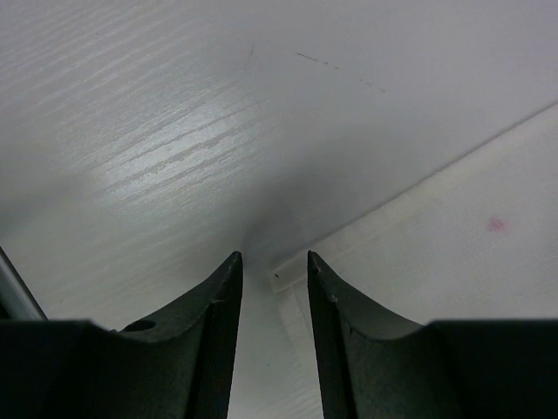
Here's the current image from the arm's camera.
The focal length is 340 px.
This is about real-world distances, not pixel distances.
Operator: So how far is the point at 139,264 from the point at 299,113?
Robot: 9.7 cm.
Operator: Depth reading at the point at 428,261?
Robot: 16.3 cm.
Operator: Check whether the distance from the camera to the point at 139,264 is below 7 cm.
Robot: No.
Operator: How far off is the point at 177,120 from the point at 428,261?
Robot: 13.3 cm.
